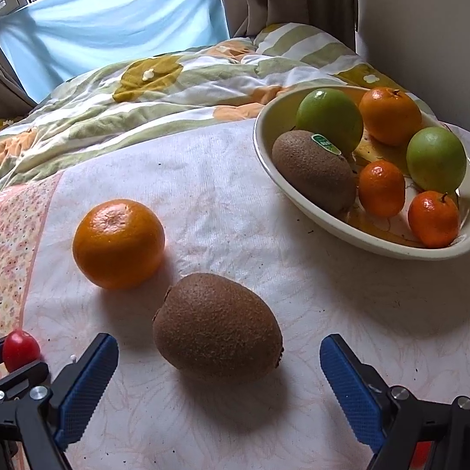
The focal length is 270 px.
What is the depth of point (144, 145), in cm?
24.5
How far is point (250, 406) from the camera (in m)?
0.12
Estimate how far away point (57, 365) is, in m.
0.15
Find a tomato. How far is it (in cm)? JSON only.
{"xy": [21, 348], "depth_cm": 13.8}
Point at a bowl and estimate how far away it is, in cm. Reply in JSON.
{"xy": [277, 116], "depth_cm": 19.0}
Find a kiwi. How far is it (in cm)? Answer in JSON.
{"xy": [213, 328], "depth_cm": 10.8}
